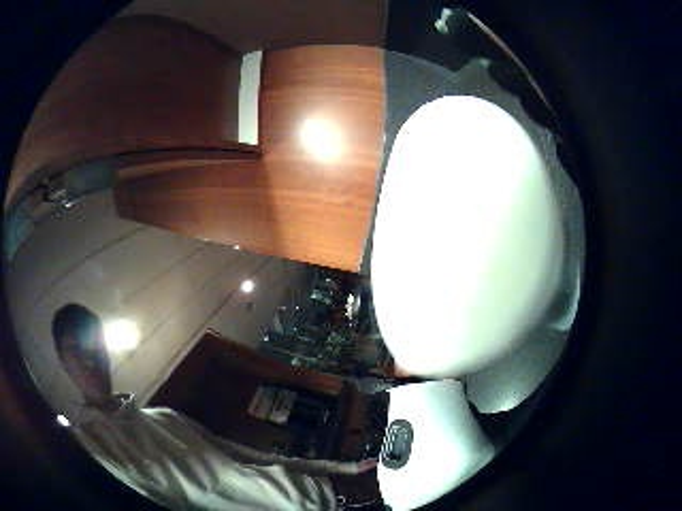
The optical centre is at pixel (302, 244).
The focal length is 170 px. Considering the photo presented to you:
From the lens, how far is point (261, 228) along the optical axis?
54.2 cm

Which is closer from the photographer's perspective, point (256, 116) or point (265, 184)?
point (256, 116)

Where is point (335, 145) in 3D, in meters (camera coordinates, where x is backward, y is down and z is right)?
(-0.370, -0.247, 0.083)

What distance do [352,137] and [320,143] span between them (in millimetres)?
82

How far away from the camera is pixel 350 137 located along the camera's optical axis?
35.0 cm

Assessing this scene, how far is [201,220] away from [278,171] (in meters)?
0.42

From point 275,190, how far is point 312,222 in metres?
0.14

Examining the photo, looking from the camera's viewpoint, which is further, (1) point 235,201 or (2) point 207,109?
(1) point 235,201

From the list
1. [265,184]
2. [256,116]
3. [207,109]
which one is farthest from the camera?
[265,184]

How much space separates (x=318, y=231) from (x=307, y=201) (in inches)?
3.59

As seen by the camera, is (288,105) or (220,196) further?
(220,196)

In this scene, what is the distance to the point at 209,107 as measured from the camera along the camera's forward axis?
11.21 inches

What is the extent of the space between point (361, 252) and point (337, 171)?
9.11 inches

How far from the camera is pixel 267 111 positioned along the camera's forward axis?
0.38 m

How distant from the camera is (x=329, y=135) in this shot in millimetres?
363

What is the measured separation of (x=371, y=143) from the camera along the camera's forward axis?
34.1cm

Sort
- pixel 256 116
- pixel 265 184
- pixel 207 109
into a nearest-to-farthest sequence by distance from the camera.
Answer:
pixel 207 109
pixel 256 116
pixel 265 184

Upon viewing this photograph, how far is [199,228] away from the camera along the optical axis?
2.153 ft

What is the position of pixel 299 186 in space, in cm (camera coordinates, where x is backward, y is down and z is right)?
(-44.4, -16.2, -0.8)

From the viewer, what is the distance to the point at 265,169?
45.5 centimetres

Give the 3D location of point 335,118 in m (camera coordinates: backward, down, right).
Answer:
(-0.341, -0.314, 0.082)

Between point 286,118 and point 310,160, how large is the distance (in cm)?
13.9

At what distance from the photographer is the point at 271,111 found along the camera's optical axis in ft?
1.24
